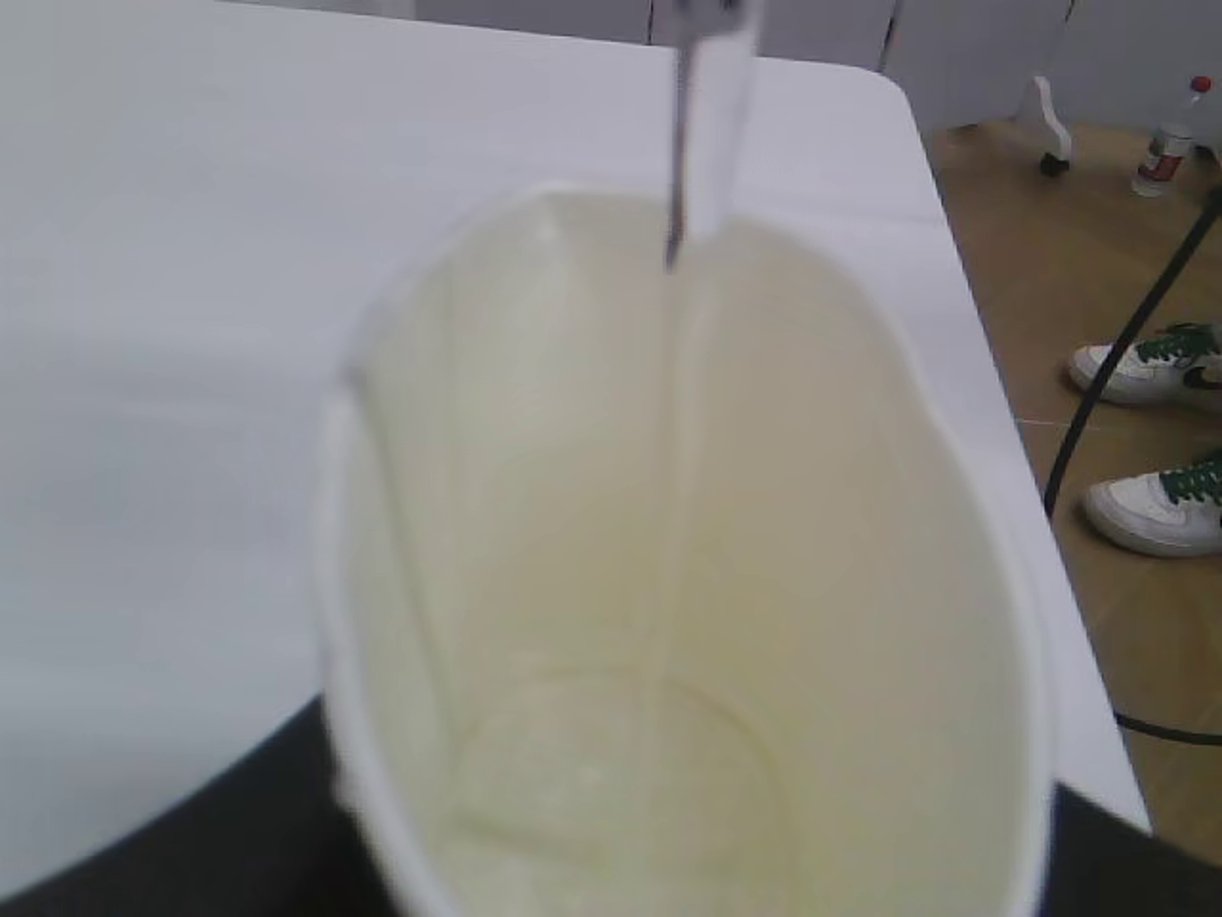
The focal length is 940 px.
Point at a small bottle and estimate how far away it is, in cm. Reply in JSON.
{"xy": [1173, 138], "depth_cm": 174.2}
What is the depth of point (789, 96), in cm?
43.6
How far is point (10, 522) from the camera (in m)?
0.237
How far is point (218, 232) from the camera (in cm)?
32.9
